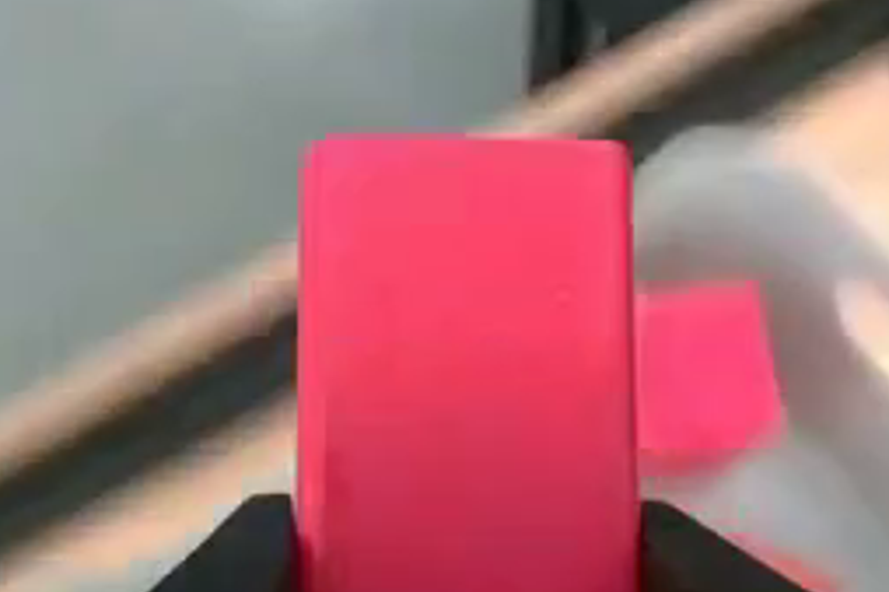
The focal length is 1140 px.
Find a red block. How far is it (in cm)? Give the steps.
Position in the image: (467, 292)
Endpoints: (297, 490), (633, 493)
Size in the image = √((633 - 297)² + (493 - 490)²) = 336 px
Physical size ≈ 2.9 cm
Distance from the camera = focal length × physical size / size in the image = 1140 × 2.9 / 336 = 9.8 cm
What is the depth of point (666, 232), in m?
0.243
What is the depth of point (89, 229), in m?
1.213
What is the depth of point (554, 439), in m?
0.097
